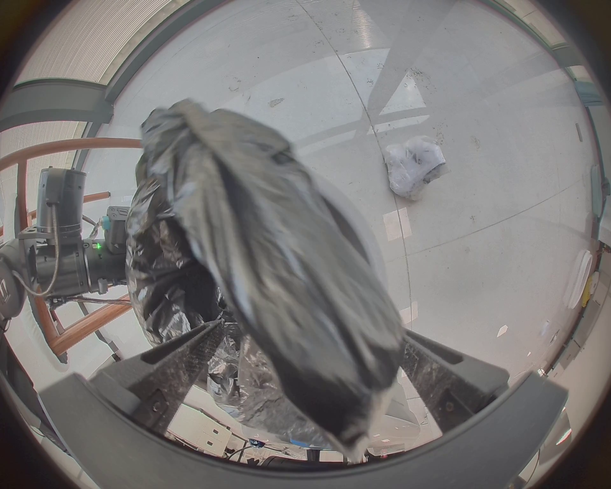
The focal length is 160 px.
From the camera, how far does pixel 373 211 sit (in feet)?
1.023

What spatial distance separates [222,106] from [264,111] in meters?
0.110

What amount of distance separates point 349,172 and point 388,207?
103 mm

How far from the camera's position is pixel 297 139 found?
290 millimetres

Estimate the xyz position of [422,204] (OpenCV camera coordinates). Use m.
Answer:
(0.241, -0.085, 0.291)

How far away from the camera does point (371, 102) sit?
246 mm

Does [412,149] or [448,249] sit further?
[448,249]

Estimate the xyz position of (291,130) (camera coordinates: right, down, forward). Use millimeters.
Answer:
(-28, -229, 285)

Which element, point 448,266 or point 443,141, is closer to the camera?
point 443,141

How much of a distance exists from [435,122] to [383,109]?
116 mm

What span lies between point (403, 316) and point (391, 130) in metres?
0.431

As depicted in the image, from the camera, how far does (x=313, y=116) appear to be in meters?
0.272

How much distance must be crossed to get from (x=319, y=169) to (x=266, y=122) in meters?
0.151

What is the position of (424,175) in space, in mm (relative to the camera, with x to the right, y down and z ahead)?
(187, -110, 214)

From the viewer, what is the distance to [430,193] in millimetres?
281

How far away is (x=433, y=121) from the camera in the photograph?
234 millimetres

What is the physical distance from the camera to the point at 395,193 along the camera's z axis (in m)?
0.281

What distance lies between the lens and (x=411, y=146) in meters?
0.217

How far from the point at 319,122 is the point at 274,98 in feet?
0.367

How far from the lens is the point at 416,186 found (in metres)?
0.238

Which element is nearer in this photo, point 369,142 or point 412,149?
point 412,149
